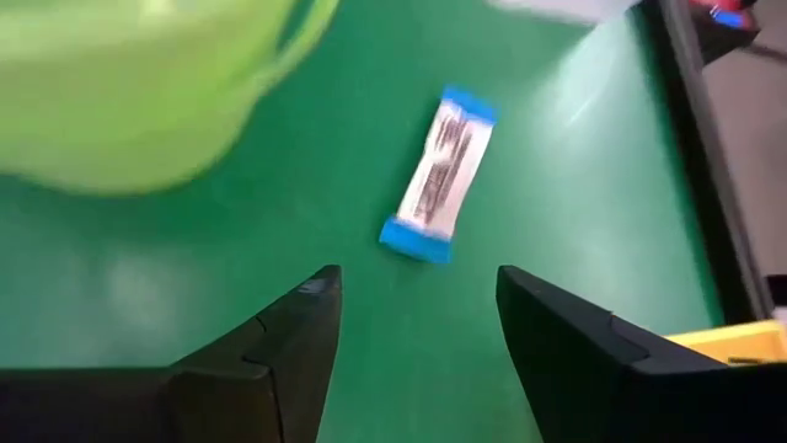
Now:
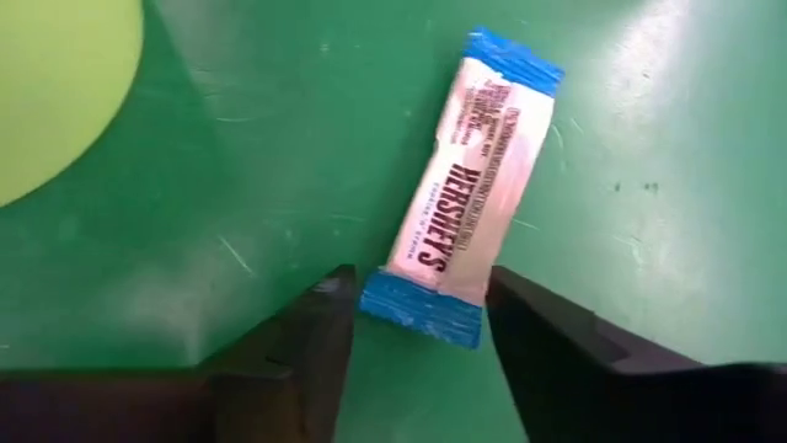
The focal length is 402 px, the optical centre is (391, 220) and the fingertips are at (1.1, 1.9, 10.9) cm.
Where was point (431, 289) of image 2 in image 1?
[421, 233]
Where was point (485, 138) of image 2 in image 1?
[451, 149]
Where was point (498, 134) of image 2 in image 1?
[459, 147]
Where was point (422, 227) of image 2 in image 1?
[416, 196]
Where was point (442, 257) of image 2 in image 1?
[428, 214]
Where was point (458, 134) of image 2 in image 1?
[436, 146]
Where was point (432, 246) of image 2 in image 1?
[421, 208]
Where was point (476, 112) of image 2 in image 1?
[447, 134]
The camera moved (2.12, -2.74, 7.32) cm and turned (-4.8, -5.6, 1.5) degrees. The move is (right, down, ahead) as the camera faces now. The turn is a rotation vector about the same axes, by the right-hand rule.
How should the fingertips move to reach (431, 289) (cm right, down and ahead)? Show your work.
Match in image 1: (421, 233)
Lens distortion: small
Corrected for the turn = (421, 233) rotated by (4.8, 5.6, -1.5) degrees = (461, 198)
Shift in y = 198 - 289 = -91 px
Pixels from centre = 198 - 220 = -22 px
Depth = (focal length × move down - pixels from centre × move ahead) / shift = (402 × (-2.74) - (-22) × 7.32) / (-91) = (-1101.48 - (-161.04)) / (-91) = -940.44 / (-91) = 10.3 cm
Right of the camera = (x - centre x) × depth / focal length = (431 - 391) × 10.3 / 402 = 1.0 cm
Down from the camera = (y - centre y) × depth / focal length = (289 - 220) × 10.3 / 402 = 1.8 cm
From the fingertips = (right, down, depth) - fingertips = (1.0, 1.8, 10.3) - (1.1, 1.9, 10.9) = (-0.1, -0.1, -0.6) cm
Between the fingers? yes
